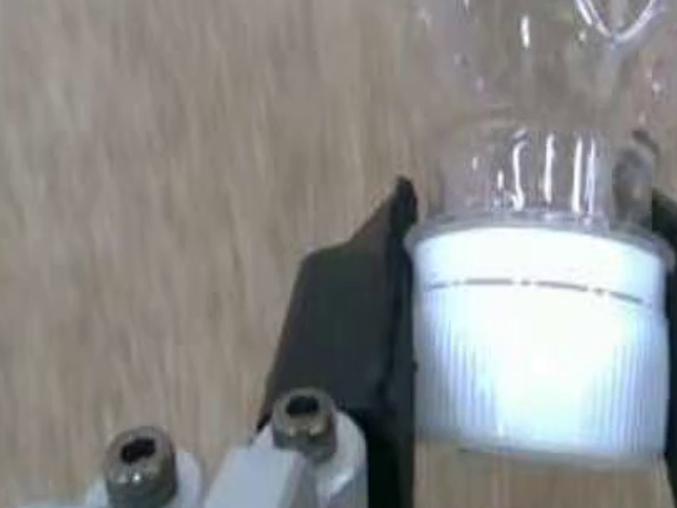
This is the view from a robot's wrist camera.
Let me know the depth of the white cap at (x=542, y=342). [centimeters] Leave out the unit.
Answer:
10.0
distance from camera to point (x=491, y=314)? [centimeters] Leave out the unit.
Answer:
10.2
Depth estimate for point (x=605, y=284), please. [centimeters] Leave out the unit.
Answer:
10.0
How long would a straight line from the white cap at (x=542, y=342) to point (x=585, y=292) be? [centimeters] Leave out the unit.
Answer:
0.7
